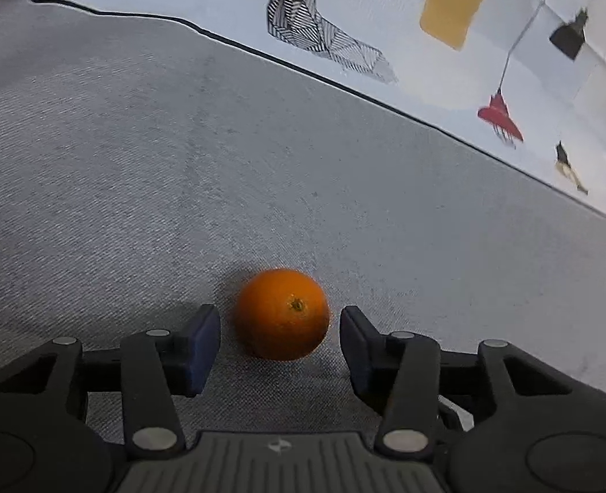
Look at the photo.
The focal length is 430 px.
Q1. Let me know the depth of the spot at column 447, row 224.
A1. Close to 28.8 cm.

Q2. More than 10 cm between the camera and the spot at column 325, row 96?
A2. yes

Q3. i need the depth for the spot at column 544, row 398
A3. The depth is 6.8 cm.

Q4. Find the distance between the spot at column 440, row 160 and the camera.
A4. The spot at column 440, row 160 sits about 32.2 cm away.

